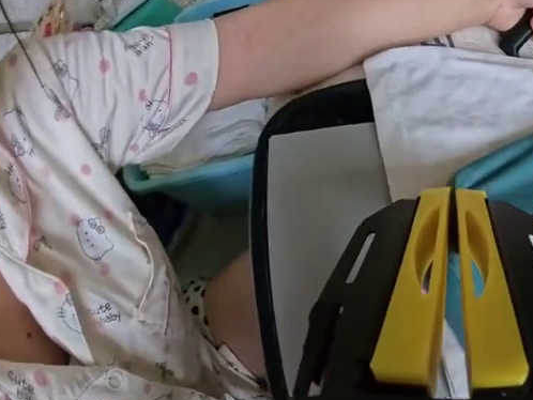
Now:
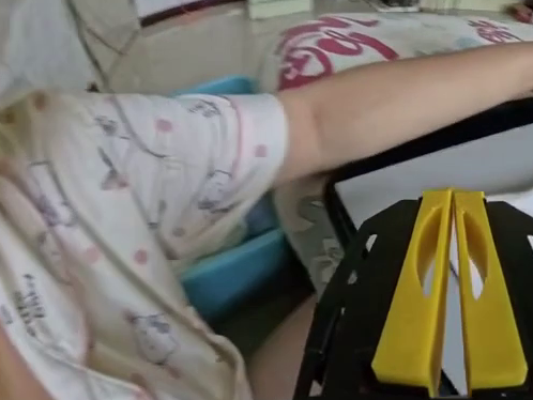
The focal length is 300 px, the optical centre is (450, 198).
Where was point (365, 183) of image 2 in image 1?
[299, 139]
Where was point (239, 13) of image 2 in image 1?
out of view
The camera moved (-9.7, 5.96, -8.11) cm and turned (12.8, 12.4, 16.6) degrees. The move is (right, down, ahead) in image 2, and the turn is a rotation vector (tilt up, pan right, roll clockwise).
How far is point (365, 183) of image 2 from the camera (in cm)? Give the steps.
Same point in image 1: (299, 139)
Lens distortion: too large to triangulate
Estimated depth ≈ 28.6 cm
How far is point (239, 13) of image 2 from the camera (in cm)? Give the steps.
Same point in image 1: out of view, so can't triangulate
Estimated depth ≈ 191.0 cm
